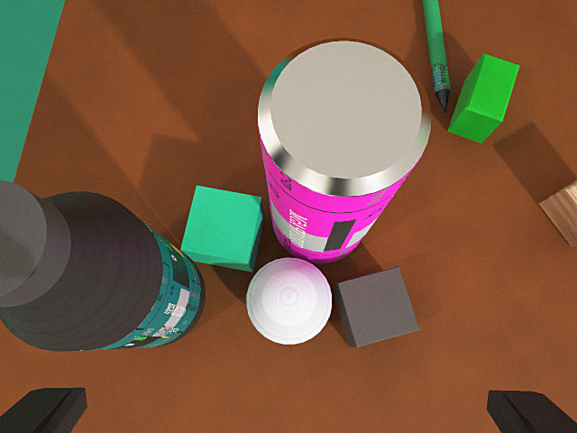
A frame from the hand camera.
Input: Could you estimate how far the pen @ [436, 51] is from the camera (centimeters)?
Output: 29 cm.
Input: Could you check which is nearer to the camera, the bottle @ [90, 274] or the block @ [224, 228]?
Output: The bottle.
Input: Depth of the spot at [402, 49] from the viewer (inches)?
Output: 12 in.
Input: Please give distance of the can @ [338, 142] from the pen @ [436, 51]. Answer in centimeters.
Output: 18 cm.
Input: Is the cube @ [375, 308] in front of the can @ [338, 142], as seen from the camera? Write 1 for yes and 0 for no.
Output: 0
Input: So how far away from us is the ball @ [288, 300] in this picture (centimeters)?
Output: 22 cm.
